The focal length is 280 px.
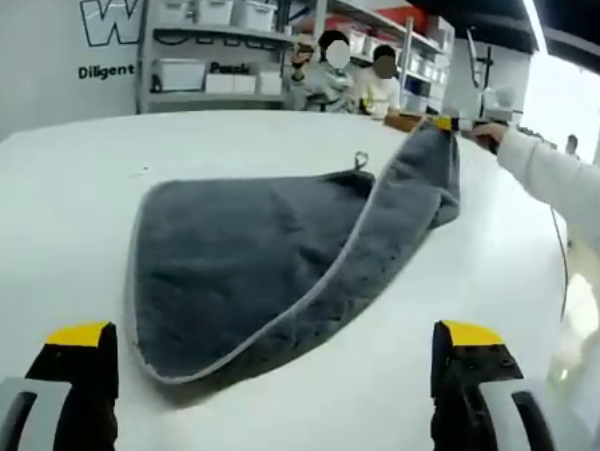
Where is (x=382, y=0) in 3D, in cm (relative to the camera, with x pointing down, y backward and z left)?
(-331.9, -315.5, -136.5)

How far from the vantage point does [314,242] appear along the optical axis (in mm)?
305

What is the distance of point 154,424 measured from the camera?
0.120 meters

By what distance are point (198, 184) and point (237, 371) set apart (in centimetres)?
29.7

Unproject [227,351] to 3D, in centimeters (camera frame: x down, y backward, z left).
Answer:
(8.5, -17.3, 4.6)

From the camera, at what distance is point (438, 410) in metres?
0.077

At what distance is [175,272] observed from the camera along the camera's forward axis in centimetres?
23.2

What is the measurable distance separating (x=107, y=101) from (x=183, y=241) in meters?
2.517

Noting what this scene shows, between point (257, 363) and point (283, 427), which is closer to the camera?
point (283, 427)

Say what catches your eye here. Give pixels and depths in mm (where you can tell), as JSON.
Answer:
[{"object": "white desk", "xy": [14, 229]}, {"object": "grey towel", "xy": [267, 269], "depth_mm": 259}]

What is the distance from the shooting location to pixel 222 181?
1.363 feet

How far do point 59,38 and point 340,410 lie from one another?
2826 millimetres

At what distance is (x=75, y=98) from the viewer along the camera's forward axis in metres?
1.690

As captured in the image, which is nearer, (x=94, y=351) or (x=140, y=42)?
(x=94, y=351)

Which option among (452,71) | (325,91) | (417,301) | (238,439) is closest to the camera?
(238,439)

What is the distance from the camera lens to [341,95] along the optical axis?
5.528ft

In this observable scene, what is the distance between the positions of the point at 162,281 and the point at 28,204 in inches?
11.40

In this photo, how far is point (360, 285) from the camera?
0.248 meters
